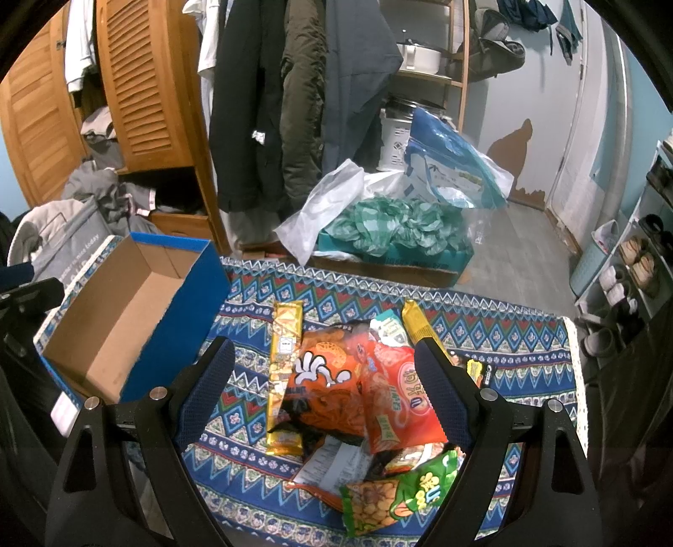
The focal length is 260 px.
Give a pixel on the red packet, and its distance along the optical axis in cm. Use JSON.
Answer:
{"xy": [400, 400], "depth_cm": 26.3}

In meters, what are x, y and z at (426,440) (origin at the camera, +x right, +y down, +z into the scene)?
(0.110, 0.185, 0.226)

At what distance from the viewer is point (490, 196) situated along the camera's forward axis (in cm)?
37.3

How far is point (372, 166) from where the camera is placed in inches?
27.09

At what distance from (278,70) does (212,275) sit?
474 millimetres

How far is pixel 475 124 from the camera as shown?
835 millimetres

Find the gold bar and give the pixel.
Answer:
(286,366)

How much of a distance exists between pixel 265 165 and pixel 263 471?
0.63 m

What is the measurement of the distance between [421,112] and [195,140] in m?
0.66

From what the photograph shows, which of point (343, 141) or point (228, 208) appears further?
point (228, 208)

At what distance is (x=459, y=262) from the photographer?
53.2 cm

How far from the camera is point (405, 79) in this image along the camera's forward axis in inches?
28.41

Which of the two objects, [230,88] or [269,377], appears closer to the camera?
[269,377]

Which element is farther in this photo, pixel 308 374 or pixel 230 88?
pixel 230 88

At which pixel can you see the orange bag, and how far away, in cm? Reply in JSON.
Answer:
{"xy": [328, 379], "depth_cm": 26.5}

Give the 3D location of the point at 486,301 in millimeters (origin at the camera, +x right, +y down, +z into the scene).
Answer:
(276, 50, 385)

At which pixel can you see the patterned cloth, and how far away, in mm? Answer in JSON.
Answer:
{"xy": [526, 337], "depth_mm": 337}

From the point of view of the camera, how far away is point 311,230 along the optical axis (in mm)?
556

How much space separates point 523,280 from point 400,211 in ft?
2.88

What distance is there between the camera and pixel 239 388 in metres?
0.31

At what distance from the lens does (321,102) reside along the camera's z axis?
1.516 ft

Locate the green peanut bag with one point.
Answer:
[391, 497]
